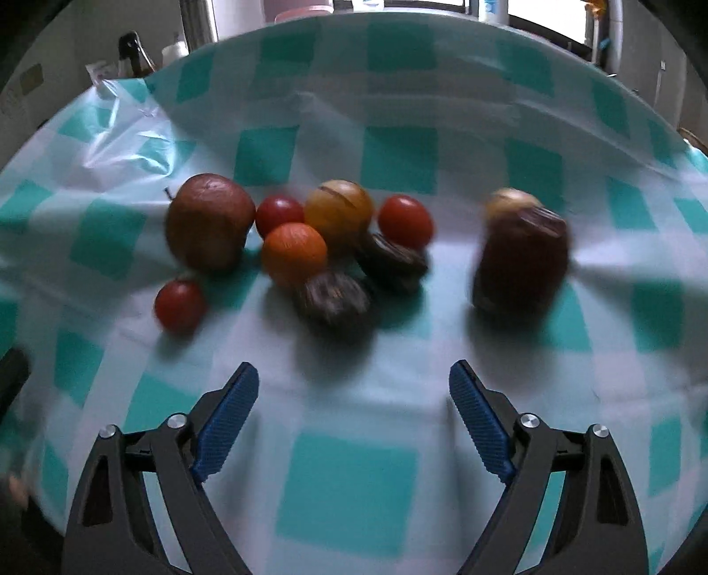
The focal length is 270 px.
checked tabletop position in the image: (349, 486)
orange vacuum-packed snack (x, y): No orange vacuum-packed snack in this image
